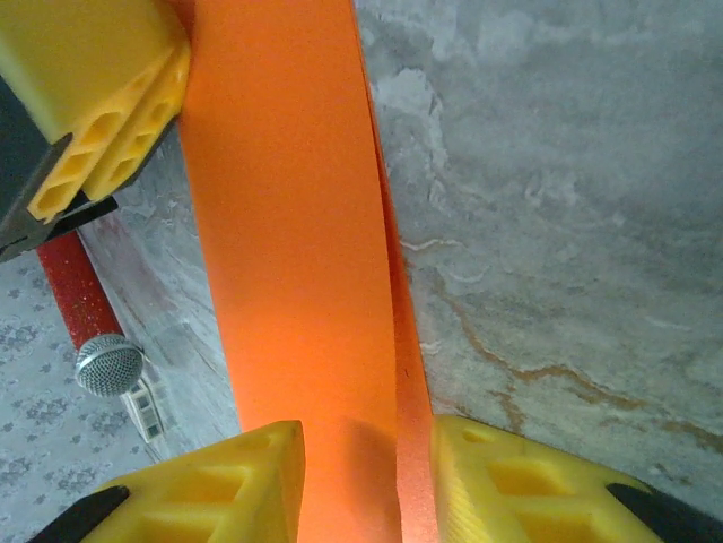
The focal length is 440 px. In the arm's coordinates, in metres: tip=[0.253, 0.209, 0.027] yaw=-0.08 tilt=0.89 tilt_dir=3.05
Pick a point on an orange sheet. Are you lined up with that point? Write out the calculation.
Orange sheet: pixel (292, 203)
Where the gripper would land if it went straight down: (412, 410)
Gap right in the image ≈ -0.041 m
Gap up in the image ≈ 0.041 m
Image right, in the arm's axes = (cos(yaw), sin(yaw)) = (cos(-0.08), sin(-0.08)) = (0.997, -0.080)
Image up, in the arm's axes = (-sin(yaw), cos(yaw)) = (0.080, 0.997)
Move = gap right * image right + gap up * image up = -0.041 * (0.997, -0.080) + 0.041 * (0.080, 0.997) = (-0.038, 0.044) m
Target = tip + move = (0.253, 0.209) + (-0.038, 0.044) = (0.215, 0.253) m
Length of the move = sqrt((-0.038)^2 + 0.044^2) = 0.058 m
Lined up (within 0.02 m)? 0.058 >= 0.02, so no
